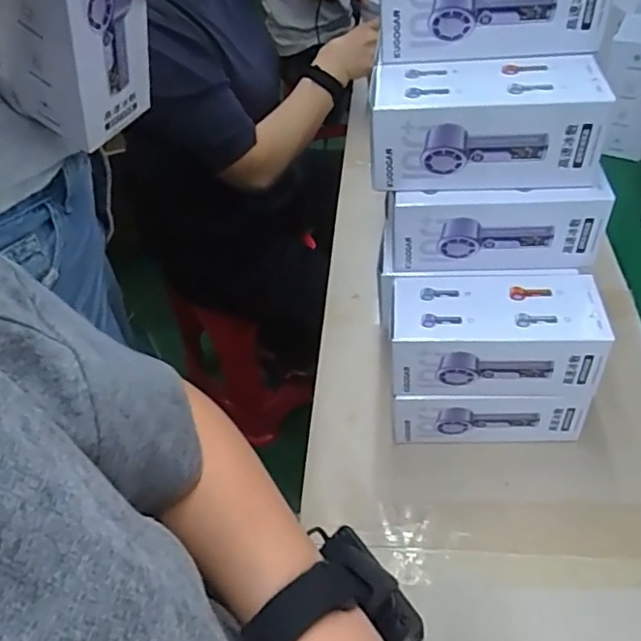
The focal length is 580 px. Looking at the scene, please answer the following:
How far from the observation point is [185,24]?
2.584 ft

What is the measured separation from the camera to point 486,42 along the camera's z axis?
41.2 cm

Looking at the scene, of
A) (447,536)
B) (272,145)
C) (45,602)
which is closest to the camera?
(45,602)

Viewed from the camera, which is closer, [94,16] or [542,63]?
[94,16]

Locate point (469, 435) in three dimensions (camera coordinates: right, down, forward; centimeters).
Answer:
(13.4, 10.3, 52.0)

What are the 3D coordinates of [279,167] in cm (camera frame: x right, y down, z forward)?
(-7.8, -29.5, 110.1)

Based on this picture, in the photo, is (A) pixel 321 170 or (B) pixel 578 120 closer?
(B) pixel 578 120

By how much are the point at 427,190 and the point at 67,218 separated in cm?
30.6

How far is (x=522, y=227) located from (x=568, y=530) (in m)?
0.247

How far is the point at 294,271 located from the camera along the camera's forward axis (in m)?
1.189

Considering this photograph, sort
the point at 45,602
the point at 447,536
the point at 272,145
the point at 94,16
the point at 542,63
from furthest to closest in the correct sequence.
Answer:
the point at 272,145, the point at 447,536, the point at 542,63, the point at 94,16, the point at 45,602

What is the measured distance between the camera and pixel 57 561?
163 millimetres

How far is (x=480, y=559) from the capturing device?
1.528 ft

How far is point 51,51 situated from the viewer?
1.242ft

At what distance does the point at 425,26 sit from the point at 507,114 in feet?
0.308

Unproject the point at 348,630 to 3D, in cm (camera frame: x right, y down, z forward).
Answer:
(1.3, 14.4, 27.5)

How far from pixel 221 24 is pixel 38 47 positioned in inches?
22.14

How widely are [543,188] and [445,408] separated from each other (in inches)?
7.73

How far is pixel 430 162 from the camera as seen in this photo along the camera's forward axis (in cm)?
42.1

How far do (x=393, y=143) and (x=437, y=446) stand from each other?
0.907 feet

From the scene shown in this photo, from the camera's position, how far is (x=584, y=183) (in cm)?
41.8

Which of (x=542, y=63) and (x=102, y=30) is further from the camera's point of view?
(x=542, y=63)

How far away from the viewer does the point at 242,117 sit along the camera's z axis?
815 mm
